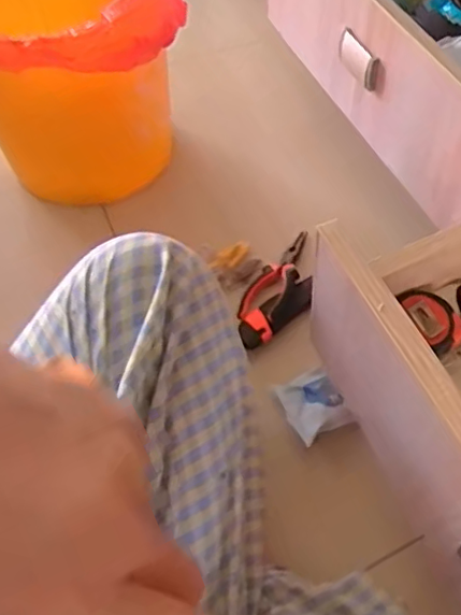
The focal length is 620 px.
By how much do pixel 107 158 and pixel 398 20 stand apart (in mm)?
391

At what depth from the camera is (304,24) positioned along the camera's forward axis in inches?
32.34

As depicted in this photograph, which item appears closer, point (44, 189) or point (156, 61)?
point (156, 61)

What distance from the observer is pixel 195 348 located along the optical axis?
0.474m

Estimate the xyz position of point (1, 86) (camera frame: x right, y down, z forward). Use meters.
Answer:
(-0.243, -0.241, 0.674)

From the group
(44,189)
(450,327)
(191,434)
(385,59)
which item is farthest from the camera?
(44,189)

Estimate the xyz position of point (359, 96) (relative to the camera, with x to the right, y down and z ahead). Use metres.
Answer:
(0.160, -0.263, 0.724)

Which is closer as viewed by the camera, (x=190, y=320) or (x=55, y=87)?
(x=190, y=320)

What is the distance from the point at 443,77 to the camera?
0.553 m

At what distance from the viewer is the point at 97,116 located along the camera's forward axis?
712 mm

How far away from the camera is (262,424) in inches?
27.49

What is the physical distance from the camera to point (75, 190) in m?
0.831

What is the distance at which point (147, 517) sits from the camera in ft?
0.691

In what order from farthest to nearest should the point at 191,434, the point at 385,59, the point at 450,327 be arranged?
the point at 385,59
the point at 450,327
the point at 191,434

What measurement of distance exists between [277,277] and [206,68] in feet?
1.729

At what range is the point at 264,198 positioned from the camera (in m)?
1.315

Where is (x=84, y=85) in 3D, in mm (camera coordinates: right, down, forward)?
(-156, -242, 665)

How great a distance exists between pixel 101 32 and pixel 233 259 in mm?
304

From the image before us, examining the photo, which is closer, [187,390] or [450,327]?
[187,390]

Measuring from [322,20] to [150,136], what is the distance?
0.880 feet

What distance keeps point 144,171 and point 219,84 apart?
0.386 meters

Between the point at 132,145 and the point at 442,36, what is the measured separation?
39.6 centimetres

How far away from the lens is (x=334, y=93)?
2.567 feet
